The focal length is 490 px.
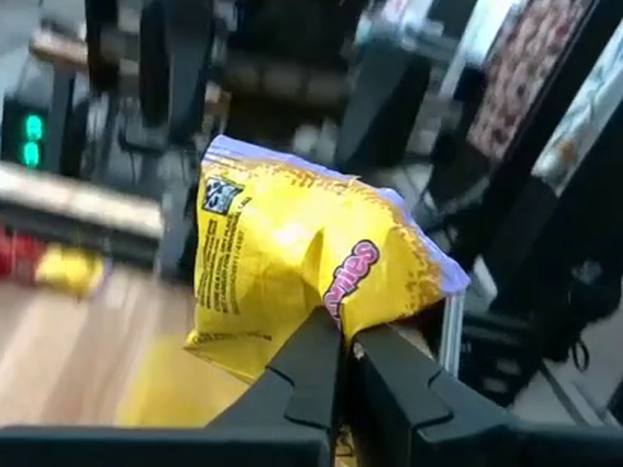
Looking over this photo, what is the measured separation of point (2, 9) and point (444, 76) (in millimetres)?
5955

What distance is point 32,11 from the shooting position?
4.988 m

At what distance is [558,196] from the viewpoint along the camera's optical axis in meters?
2.243

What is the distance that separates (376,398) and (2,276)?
0.617 m

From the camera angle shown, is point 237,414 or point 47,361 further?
point 47,361

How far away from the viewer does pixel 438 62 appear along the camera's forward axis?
0.219m

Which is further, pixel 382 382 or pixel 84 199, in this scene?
pixel 84 199

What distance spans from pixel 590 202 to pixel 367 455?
8.023 ft

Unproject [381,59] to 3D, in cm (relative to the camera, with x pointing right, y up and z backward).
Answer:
(2.9, 7.3, -20.9)

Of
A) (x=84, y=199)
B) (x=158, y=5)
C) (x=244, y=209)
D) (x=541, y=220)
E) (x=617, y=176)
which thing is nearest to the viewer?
(x=244, y=209)

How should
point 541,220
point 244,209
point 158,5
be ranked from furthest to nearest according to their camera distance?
point 541,220 → point 158,5 → point 244,209

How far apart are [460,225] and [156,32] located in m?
0.564

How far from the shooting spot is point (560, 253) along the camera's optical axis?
233.1 cm

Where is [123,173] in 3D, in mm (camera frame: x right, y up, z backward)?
(-1020, 324, -2640)

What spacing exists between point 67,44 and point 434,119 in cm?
164.4

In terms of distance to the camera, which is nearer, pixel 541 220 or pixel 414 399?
pixel 414 399

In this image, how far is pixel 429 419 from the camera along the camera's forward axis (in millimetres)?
61

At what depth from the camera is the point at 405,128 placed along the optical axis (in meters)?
0.219

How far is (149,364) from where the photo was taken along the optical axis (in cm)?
46.8

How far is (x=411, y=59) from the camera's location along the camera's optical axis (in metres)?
0.210

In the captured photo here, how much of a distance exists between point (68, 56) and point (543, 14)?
3.101m

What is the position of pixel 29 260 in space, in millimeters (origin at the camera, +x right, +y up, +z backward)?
(-342, -32, -582)

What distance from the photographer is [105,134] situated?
2637 mm
